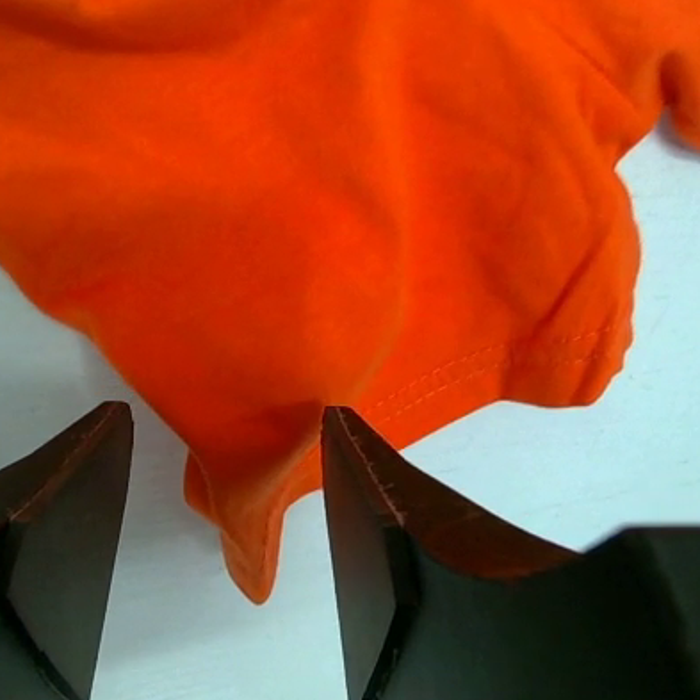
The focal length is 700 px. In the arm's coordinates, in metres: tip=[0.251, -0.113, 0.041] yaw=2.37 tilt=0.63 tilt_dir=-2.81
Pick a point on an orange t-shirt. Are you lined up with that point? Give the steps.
Orange t-shirt: at (294, 152)
Going straight down, the gripper lands at: (200, 386)
Error right in the picture ≈ 0.024 m
Error up in the picture ≈ 0.053 m
Picture right, in the arm's axes = (cos(yaw), sin(yaw)) = (cos(2.37), sin(2.37)) = (-0.717, 0.697)
Picture up, in the arm's axes = (-sin(yaw), cos(yaw)) = (-0.697, -0.717)
Move = error right * picture right + error up * picture up = 0.024 * (-0.717, 0.697) + 0.053 * (-0.697, -0.717) = (-0.054, -0.021) m
Target = tip + move = (0.251, -0.113) + (-0.054, -0.021) = (0.197, -0.134) m
Length of the move = sqrt((-0.054)^2 + (-0.021)^2) = 0.058 m
Lined up (within 0.02 m)? 0.058 >= 0.02, so no
